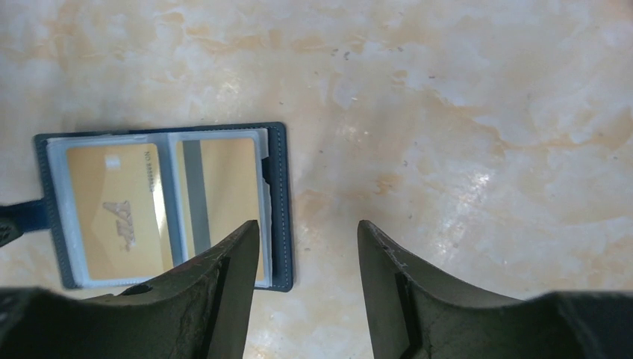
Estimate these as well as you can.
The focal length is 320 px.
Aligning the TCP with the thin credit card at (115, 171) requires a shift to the left.
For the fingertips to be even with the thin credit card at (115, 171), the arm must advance 0.057 m.
